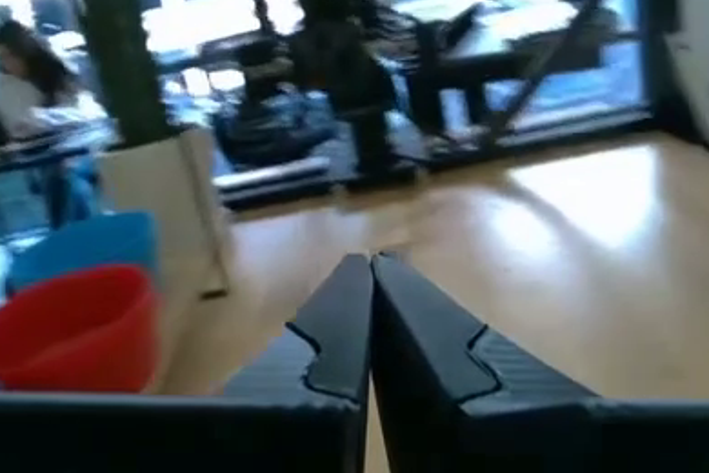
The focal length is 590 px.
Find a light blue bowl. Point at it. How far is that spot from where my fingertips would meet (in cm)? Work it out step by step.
Where the fingertips would meet: at (370, 278), depth: about 11.0 cm
Light blue bowl: at (106, 239), depth: about 52.8 cm
Ahead = object depth - fingertip depth = 52.8 - 11.0 = 41.8 cm
Right of the fingertips: about -19.9 cm
Down from the fingertips: about 3.9 cm
Straight-line distance = sqrt(ahead^2 + right^2 + down^2) = sqrt(41.8^2 + (-19.9)^2 + 3.9^2) = 46.5 cm
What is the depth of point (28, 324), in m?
0.397
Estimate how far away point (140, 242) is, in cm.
47.9
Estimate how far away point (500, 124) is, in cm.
77.0
